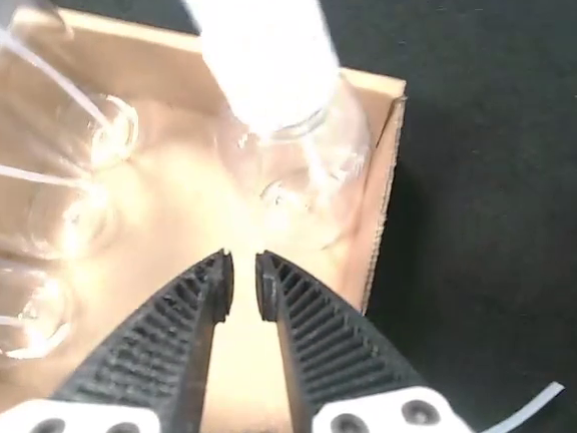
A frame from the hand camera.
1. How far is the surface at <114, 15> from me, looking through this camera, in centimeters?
22.9 centimeters from the camera.
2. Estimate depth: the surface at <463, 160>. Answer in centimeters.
The depth is 20.1 centimeters.
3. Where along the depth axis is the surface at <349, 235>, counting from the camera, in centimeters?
Around 19.6 centimeters.
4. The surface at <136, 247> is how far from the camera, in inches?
I'd say 8.0 inches.
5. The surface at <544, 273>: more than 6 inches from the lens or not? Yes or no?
yes
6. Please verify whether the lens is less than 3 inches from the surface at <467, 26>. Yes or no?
no
